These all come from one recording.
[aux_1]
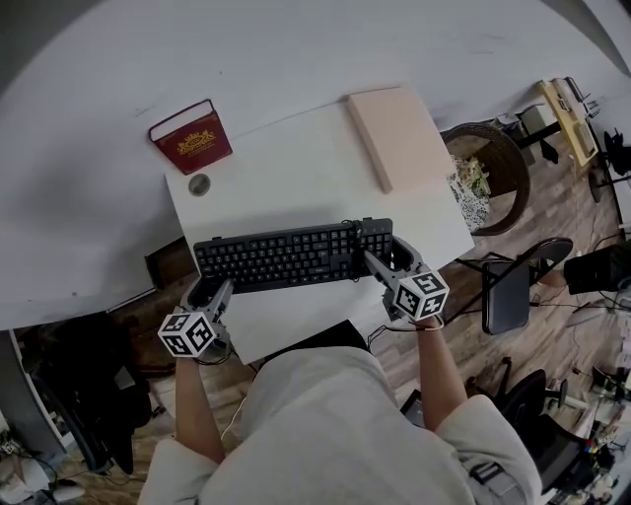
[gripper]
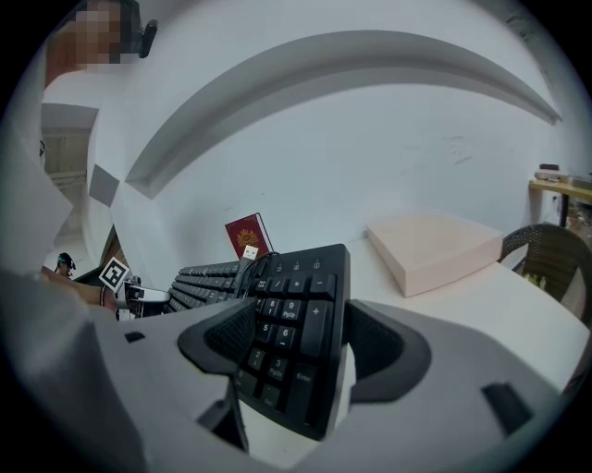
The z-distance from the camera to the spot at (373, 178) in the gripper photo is forty-five centimetres.
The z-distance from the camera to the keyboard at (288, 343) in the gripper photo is seven centimetres.
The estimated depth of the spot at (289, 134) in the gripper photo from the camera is forty-five centimetres.
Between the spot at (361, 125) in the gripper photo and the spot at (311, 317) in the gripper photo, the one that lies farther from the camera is the spot at (361, 125) in the gripper photo.
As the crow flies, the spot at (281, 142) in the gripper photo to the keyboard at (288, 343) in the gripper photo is fifty-six centimetres.
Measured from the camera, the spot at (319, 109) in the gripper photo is forty centimetres away.
